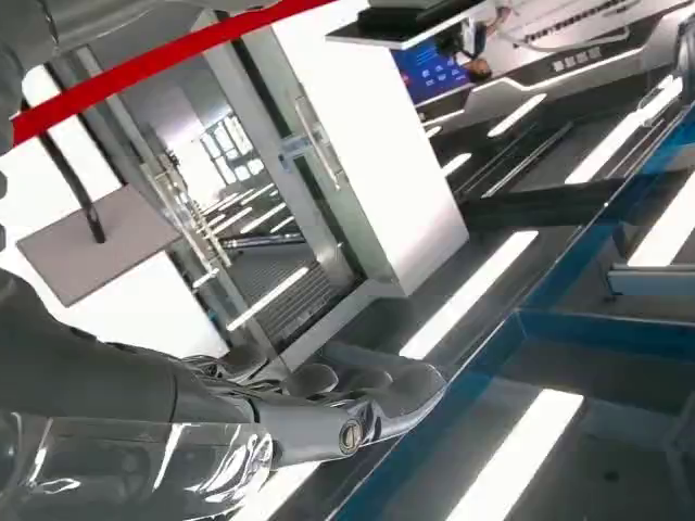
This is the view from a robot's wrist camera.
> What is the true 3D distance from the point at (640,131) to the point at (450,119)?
It comes to 315.8 cm.
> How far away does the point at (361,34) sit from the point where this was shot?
Roughly 134.3 cm from the viewpoint.
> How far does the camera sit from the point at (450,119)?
Roughly 713.4 cm.
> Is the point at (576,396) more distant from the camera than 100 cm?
Yep.
